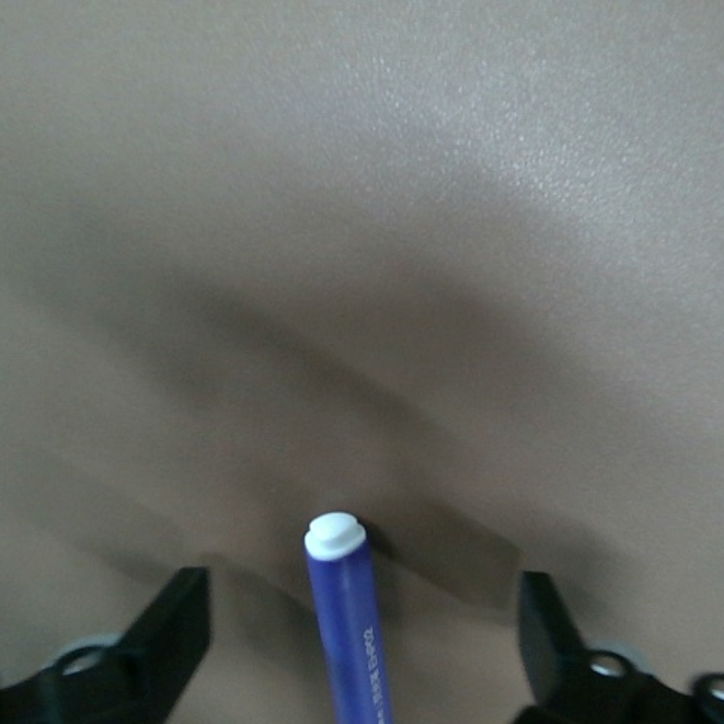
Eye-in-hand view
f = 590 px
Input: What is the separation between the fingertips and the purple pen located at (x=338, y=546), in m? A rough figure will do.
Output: 0.04 metres.
